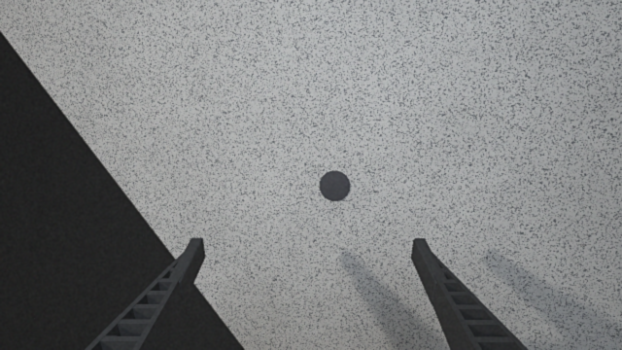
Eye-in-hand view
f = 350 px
Prompt: distance from camera to the coin, in mm?
Response: about 280 millimeters

Prompt: Which ways, and how much each, should the gripper shift so its fingertips land on the spot at pixel <424, 135>, in mm?
Response: right 88 millimeters; up 23 millimeters; forward 113 millimeters

Prompt: Does the ray from the fingers go within 40 millimeters of the coin?
Response: yes

Prompt: For the fingertips to meet the spot at pixel <157, 141>, what sideways, vertical and forward/back shift is required, in mm?
Response: left 133 millimeters; up 6 millimeters; forward 151 millimeters

Prompt: lateral offset of the spot at pixel <445, 235> from the gripper fingers, in mm?
Response: right 107 millimeters

Prompt: What's the camera's distance to the spot at pixel <445, 235>, in mm?
Response: about 271 millimeters

